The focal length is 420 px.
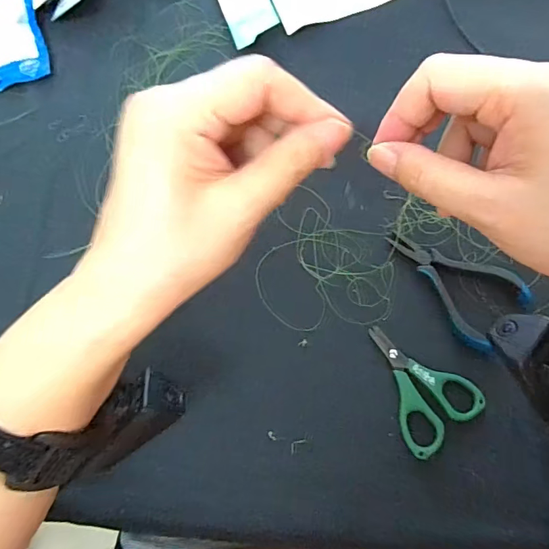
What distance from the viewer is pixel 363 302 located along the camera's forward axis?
0.339m

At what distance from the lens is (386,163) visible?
0.606 feet

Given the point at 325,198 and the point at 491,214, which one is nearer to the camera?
the point at 491,214

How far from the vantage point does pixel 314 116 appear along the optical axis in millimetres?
177

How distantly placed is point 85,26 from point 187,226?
1.297ft

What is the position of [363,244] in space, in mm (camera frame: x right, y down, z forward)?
(77, -25, 352)

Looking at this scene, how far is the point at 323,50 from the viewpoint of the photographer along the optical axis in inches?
16.83

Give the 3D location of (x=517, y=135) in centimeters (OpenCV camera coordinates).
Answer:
(8.9, -5.1, 14.5)

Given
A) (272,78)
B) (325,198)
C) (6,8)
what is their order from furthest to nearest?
(6,8), (325,198), (272,78)

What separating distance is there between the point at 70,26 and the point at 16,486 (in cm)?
43.2

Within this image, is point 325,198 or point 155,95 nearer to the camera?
point 155,95

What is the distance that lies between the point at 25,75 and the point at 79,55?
5.4cm

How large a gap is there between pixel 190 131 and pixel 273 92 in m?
0.038

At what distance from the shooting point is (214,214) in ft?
0.555

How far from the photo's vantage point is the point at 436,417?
0.302 m

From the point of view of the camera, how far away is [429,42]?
421 mm

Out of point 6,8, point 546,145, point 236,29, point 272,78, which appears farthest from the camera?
point 6,8

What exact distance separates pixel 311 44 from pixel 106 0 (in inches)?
8.80

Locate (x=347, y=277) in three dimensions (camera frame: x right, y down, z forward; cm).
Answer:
(6.2, 0.3, 34.4)

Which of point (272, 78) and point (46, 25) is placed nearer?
point (272, 78)

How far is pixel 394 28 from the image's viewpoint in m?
0.430

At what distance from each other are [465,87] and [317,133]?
0.060m

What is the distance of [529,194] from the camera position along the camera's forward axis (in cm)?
14.4
